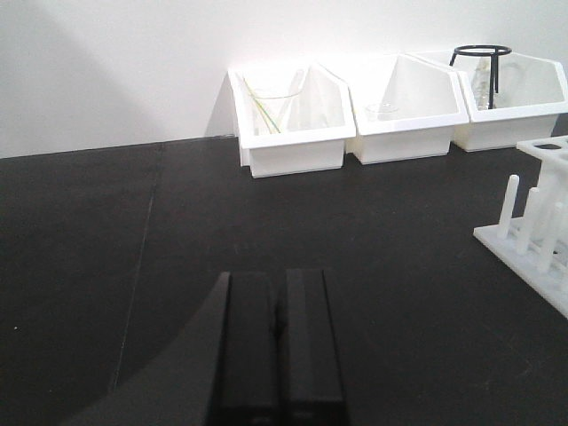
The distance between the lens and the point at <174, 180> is 62 cm.
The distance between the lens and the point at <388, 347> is 32 cm.
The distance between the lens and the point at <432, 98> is 66 cm.
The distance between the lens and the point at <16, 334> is 36 cm.
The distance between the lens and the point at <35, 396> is 30 cm.
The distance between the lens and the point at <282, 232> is 48 cm.
